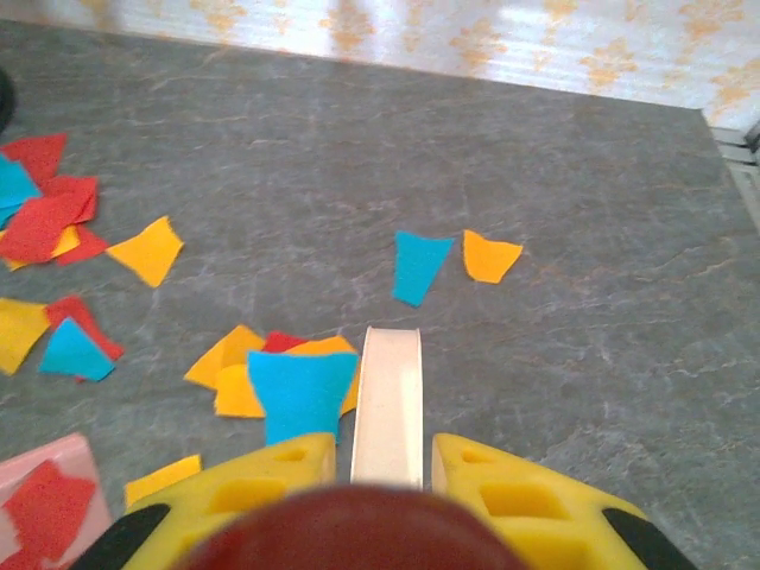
Teleop here, how wide is the orange scrap at 489,255 so I can set the jaws? Round it. 4 centimeters.
Order the brush at 392,405 and the orange scrap at 489,255 by distance to the camera: which is closest? The brush.
So which is further, the red scrap at 42,505 or the blue scrap at 419,264? The blue scrap.
